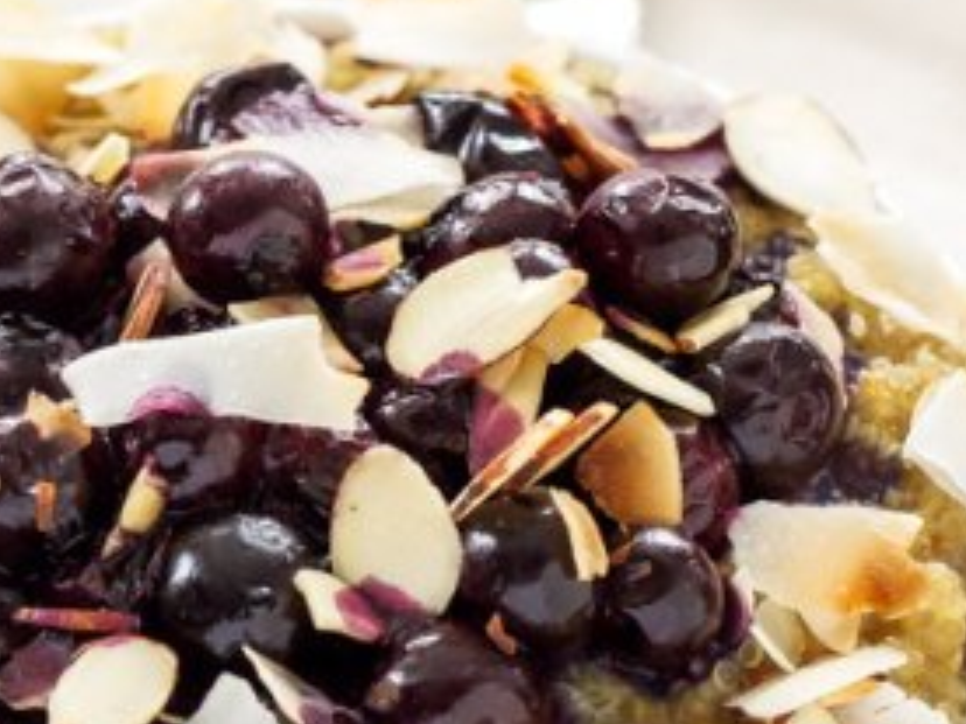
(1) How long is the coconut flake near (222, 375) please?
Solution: about 2.5 cm
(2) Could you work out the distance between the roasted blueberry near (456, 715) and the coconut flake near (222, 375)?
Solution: about 3.6 cm
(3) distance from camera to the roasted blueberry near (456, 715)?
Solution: about 36.9 cm
